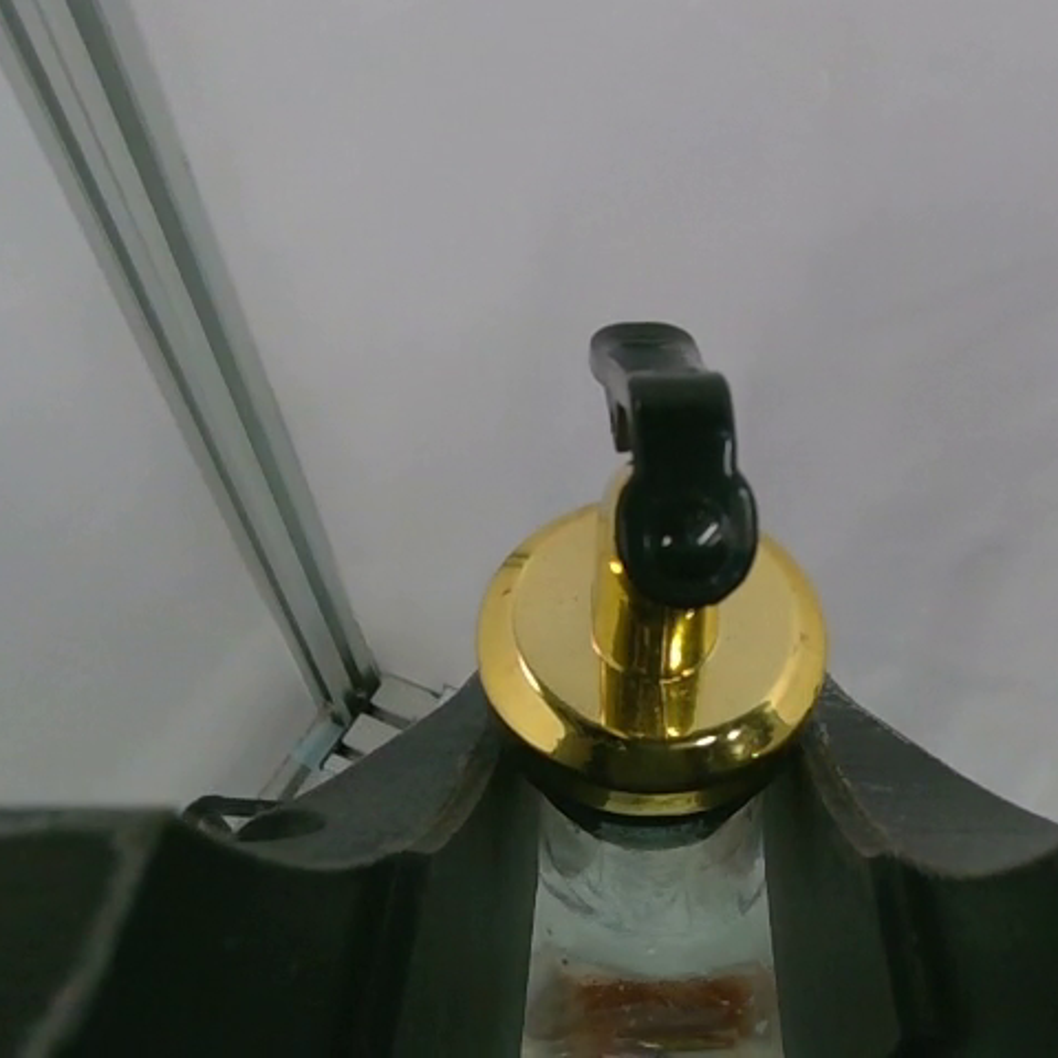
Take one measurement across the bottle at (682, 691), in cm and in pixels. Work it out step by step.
True span ≈ 3.7 cm
Opposite edges: (486, 691), (816, 691)
Span in the image = 816 − 486 = 330 px
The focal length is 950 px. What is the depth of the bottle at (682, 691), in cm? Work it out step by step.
Distance from the camera = focal length × true span / span in the image = 950 × 3.7 / 330 = 10.7 cm
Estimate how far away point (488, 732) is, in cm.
10.1
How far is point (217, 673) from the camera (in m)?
0.491
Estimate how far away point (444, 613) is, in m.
0.501
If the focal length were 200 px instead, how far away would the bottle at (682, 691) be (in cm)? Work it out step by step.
Distance from the camera = focal length × true span / span in the image = 200 × 3.7 / 330 = 2.2 cm
